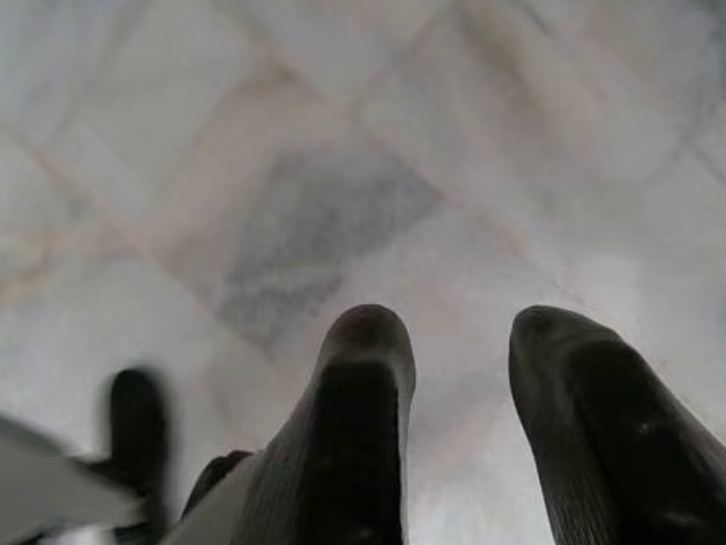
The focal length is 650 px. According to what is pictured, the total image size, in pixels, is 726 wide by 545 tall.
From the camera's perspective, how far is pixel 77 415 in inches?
28.03

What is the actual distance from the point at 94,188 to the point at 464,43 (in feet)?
1.44

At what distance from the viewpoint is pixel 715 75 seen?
0.63m

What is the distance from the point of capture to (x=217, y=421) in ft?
2.25

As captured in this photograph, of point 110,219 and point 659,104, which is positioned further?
point 110,219

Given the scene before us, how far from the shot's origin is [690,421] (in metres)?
0.07

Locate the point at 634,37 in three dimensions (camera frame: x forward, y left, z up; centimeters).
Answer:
(64.8, -27.7, 24.0)

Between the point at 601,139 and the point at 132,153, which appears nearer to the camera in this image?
the point at 601,139

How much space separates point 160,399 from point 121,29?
42.9 centimetres

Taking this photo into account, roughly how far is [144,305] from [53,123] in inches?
9.67

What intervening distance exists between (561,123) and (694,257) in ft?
0.62

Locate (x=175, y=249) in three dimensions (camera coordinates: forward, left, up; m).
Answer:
(0.714, 0.204, 0.025)

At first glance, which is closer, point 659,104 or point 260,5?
point 659,104

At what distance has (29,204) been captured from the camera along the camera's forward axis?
0.75m

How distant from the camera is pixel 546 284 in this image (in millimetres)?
639

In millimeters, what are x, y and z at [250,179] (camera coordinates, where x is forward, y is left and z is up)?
(709, 122, 101)

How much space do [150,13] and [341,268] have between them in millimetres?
379

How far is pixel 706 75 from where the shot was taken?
631mm

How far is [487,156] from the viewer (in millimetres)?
663

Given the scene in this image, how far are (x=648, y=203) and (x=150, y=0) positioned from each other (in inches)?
23.63

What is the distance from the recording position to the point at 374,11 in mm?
704
